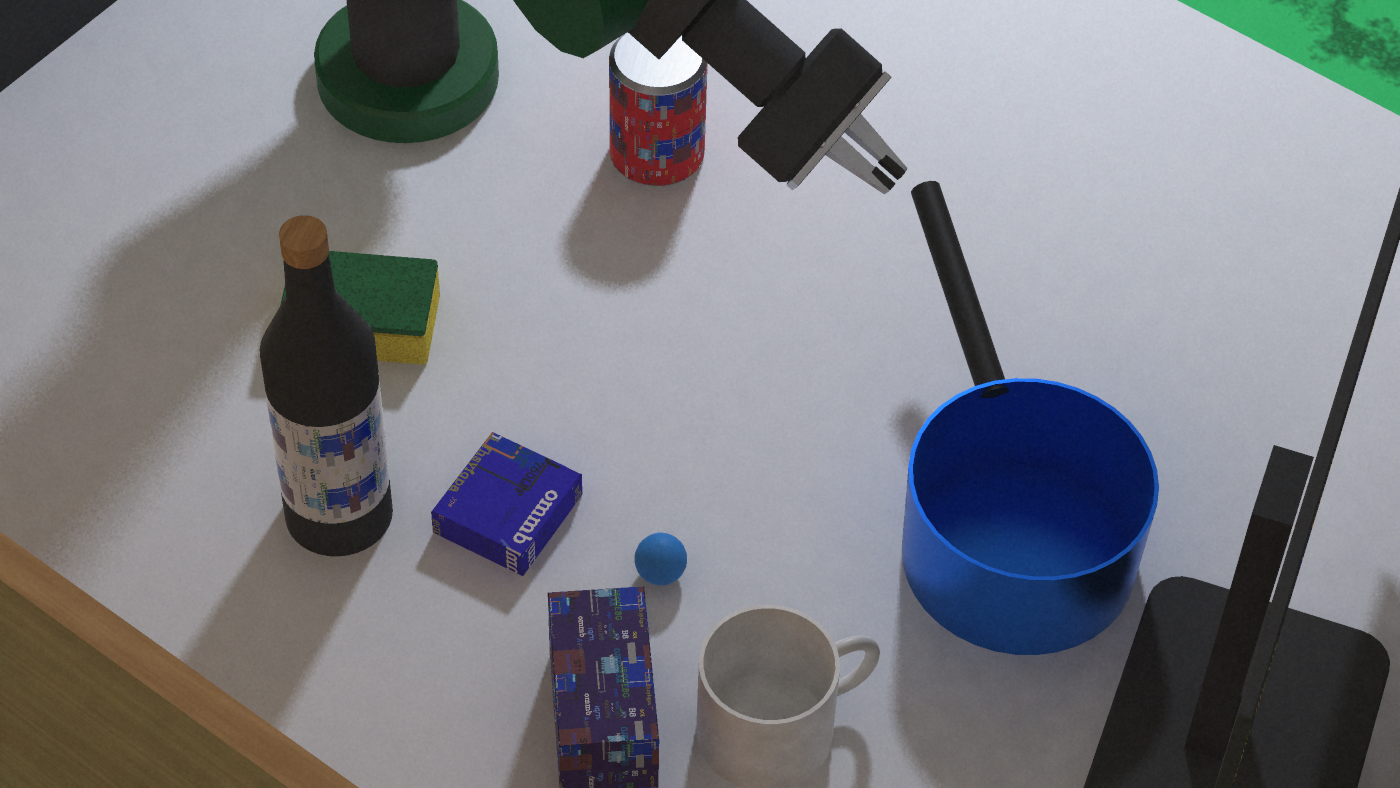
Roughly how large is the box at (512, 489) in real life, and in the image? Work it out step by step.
Real size: about 8.6 cm
Opposite edges: (480, 555), (532, 451)
Apparent size = sqrt((532 - 480)^2 + (555 - 451)^2) = 116 px
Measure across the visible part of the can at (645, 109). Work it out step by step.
Real size: about 7.3 cm
Opposite edges: (609, 108), (705, 111)
Apparent size = sqrt((705 - 609)^2 + (111 - 108)^2) = 96 px
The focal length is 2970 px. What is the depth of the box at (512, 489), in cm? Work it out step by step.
Distance from the camera = focal length * real size / apparent size = 2970 * 8.6 / 116 = 220.2 cm
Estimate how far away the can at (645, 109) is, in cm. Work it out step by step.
Distance from the camera = focal length * real size / apparent size = 2970 * 7.3 / 96 = 225.8 cm
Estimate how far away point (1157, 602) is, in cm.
205.5
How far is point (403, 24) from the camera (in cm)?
225.2
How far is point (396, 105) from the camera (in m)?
2.293
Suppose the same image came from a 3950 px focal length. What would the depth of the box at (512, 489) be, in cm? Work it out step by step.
Distance from the camera = focal length * real size / apparent size = 3950 * 8.6 / 116 = 292.8 cm
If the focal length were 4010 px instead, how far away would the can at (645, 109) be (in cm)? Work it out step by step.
Distance from the camera = focal length * real size / apparent size = 4010 * 7.3 / 96 = 304.9 cm
